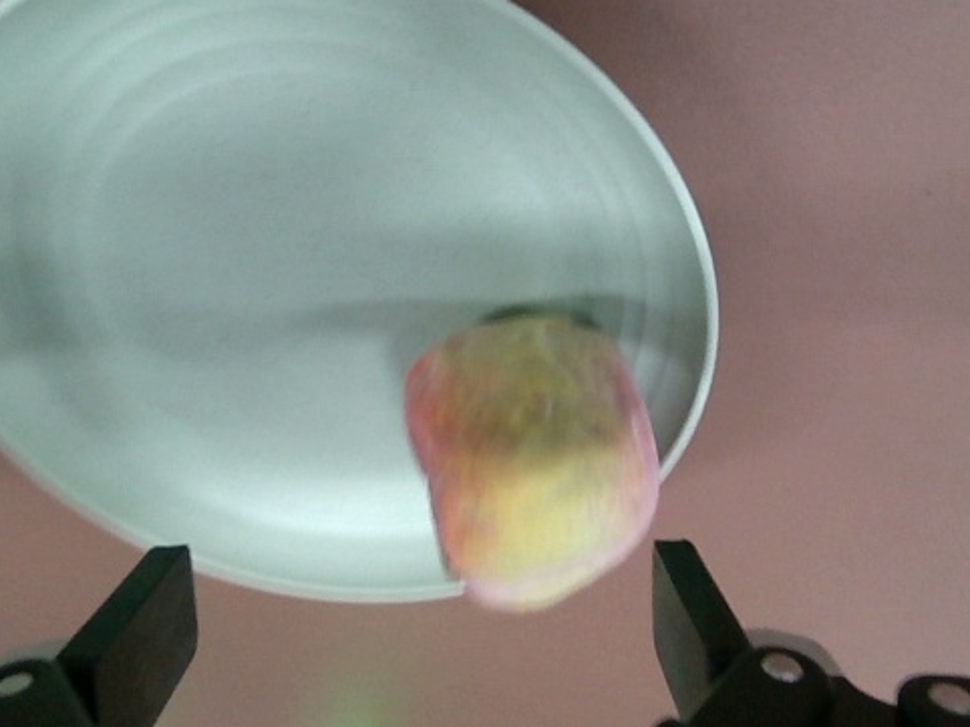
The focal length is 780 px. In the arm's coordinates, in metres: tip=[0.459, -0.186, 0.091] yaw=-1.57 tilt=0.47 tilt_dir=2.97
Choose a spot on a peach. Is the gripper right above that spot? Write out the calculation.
Peach: at (530, 454)
Going straight down, the gripper lands at: (447, 409)
Gap right in the picture ≈ 0.021 m
Gap up in the picture ≈ 0.000 m
Picture right, in the arm's axes = (cos(yaw), sin(yaw)) = (cos(-1.57), sin(-1.57)) = (0.001, -1.000)
Picture up, in the arm's axes = (-sin(yaw), cos(yaw)) = (1.000, 0.001)
Move = gap right × picture right + gap up × picture up = 0.021 × (0.001, -1.000) + 0.000 × (1.000, 0.001) = (0.000, -0.021) m
Goal = tip + move = (0.459, -0.186) + (0.000, -0.021) = (0.459, -0.207) m
Distance to move = √(0.000² + (-0.021)²) = 0.021 m
Lined up (within 0.02 m)? 0.021 ≥ 0.02, so no
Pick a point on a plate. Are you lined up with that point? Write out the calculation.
Plate: at (190, 232)
Going straight down, the gripper lands at: (447, 409)
Gap right in the picture ≈ -0.079 m
Gap up in the picture ≈ 0.027 m
Picture right, in the arm's axes = (cos(yaw), sin(yaw)) = (cos(-1.57), sin(-1.57)) = (0.001, -1.000)
Picture up, in the arm's axes = (-sin(yaw), cos(yaw)) = (1.000, 0.001)
Move = gap right × picture right + gap up × picture up = -0.079 × (0.001, -1.000) + 0.027 × (1.000, 0.001) = (0.027, 0.079) m
Goal = tip + move = (0.459, -0.186) + (0.027, 0.079) = (0.486, -0.107) m
Distance to move = √(0.027² + 0.079²) = 0.083 m
Lined up (within 0.02 m)? 0.083 ≥ 0.02, so no
